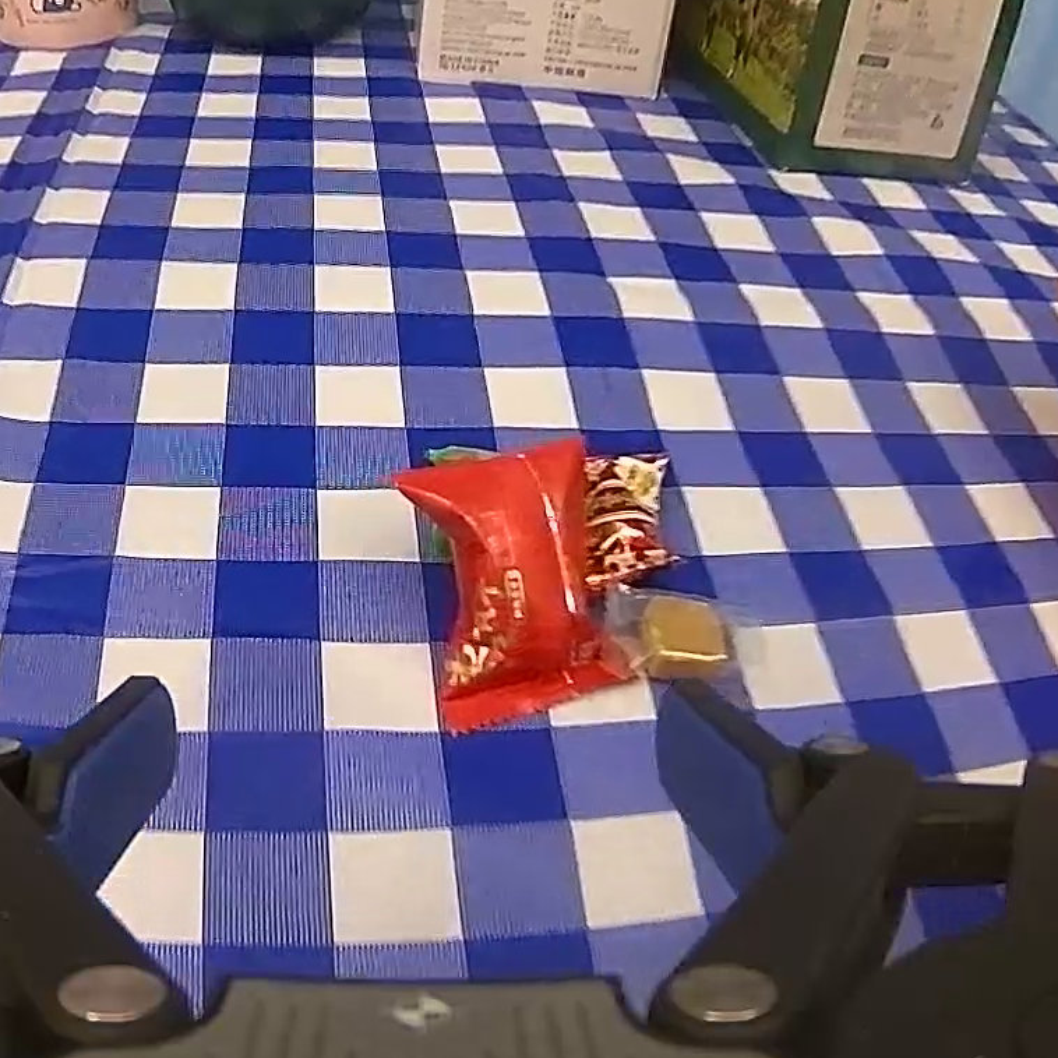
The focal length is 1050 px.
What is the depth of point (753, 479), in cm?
32.8
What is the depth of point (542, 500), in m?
0.261
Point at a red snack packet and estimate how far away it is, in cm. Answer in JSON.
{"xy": [528, 645], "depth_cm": 25.2}
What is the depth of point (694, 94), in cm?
56.3
